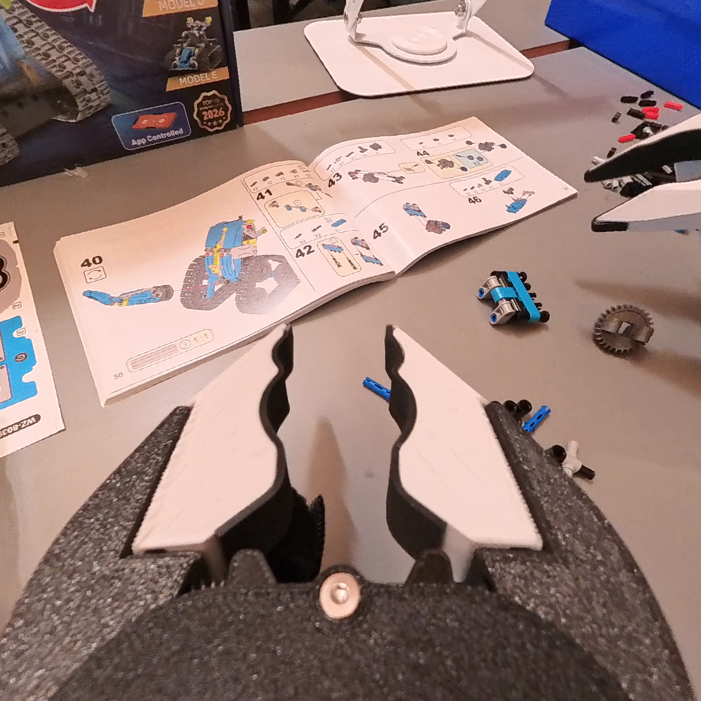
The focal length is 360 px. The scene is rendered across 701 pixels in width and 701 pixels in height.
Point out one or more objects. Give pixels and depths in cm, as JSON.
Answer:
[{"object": "blue bin", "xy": [667, 10], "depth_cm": 37.6}, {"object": "dark grey gear", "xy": [623, 329], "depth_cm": 21.1}, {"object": "open instruction booklet", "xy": [242, 242], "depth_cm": 23.9}, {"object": "small blue pin", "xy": [374, 386], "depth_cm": 19.4}, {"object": "dark toy box", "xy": [56, 44], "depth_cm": 21.7}]

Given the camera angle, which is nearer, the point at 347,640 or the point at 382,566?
the point at 347,640

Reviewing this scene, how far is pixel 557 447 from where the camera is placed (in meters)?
0.18

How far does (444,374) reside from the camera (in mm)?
105

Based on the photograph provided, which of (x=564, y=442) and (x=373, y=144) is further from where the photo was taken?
(x=373, y=144)

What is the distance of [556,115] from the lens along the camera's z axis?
364 mm

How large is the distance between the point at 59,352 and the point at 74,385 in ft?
0.08

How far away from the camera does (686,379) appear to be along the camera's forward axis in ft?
0.71

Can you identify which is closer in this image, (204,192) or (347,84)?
(204,192)

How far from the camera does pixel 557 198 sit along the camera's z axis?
11.52 inches

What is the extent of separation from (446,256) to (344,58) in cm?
28.5

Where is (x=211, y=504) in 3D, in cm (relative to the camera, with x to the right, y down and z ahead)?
(-2.6, 2.9, 6.6)

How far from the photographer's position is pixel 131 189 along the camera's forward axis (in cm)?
26.8

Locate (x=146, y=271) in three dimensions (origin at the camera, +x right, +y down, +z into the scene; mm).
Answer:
(-129, -49, 227)

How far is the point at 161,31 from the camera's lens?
0.781 ft

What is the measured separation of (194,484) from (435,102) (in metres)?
0.41

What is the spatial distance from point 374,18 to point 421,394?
1.751 feet

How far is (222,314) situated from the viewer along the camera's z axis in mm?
214
